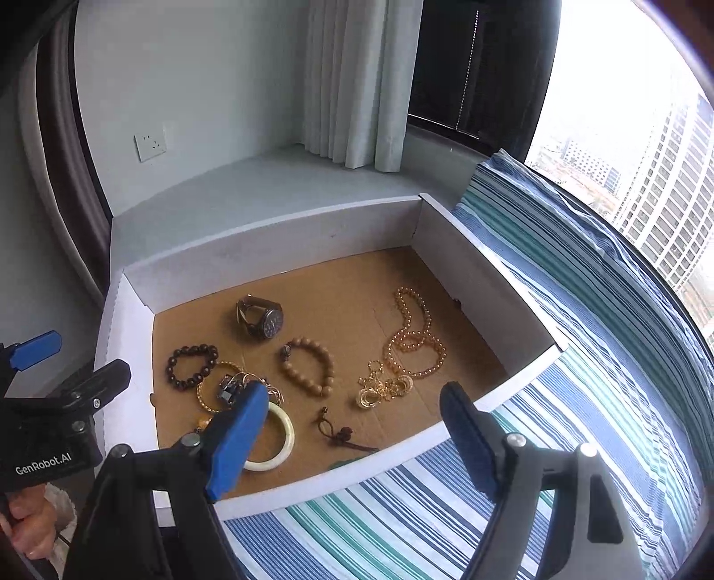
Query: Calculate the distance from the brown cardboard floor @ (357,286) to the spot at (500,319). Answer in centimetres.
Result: About 20.5 centimetres
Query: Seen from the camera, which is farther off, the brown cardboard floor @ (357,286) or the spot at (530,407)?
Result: The brown cardboard floor @ (357,286)
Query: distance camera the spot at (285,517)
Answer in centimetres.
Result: About 20.6 centimetres
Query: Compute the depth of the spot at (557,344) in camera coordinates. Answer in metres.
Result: About 0.237 metres
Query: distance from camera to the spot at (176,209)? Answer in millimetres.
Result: About 531 millimetres
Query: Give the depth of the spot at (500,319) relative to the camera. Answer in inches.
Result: About 12.4 inches
